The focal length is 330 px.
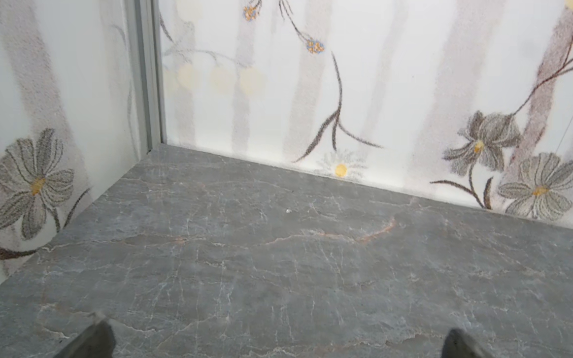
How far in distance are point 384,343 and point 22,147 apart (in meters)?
0.37

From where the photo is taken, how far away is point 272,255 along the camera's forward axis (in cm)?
34.7

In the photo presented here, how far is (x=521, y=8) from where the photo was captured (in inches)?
15.48

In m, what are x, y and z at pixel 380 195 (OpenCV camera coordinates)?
(0.128, 0.019, 0.462)

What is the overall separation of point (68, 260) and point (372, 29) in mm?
425

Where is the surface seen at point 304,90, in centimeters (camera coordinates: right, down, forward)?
(2.6, -12.1, 47.6)

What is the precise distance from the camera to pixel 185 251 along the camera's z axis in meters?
0.34

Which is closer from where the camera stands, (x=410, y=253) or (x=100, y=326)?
(x=100, y=326)

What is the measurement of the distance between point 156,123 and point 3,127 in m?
0.23

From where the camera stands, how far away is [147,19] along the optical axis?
0.43 metres

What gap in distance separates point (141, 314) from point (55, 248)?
12.0cm

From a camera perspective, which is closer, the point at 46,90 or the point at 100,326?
the point at 100,326

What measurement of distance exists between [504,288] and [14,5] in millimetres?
531

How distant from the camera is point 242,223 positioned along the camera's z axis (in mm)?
380

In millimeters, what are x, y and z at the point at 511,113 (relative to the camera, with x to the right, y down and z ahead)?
(300, -83, 451)

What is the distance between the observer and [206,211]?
39.2cm

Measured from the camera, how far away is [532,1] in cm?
38.9

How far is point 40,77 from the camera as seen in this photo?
1.038 feet

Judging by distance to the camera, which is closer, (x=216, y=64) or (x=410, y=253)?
(x=410, y=253)

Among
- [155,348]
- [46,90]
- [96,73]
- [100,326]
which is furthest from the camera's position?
[96,73]

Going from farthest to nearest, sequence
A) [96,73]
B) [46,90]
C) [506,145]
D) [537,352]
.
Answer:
[506,145] > [96,73] > [46,90] > [537,352]

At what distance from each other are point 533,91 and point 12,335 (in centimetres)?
59.8

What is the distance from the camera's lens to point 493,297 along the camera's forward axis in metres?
0.34
